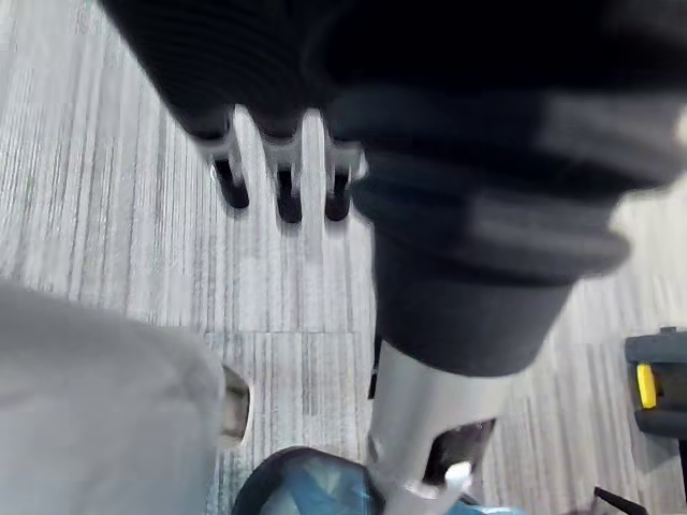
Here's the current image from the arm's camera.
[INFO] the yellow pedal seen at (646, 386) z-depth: 34 inches.
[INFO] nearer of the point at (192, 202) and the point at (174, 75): The point at (174, 75).
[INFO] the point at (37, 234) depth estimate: 13 inches.
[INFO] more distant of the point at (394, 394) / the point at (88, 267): The point at (88, 267).
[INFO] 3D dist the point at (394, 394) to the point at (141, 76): 20 inches.
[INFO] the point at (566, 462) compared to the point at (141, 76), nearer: The point at (141, 76).
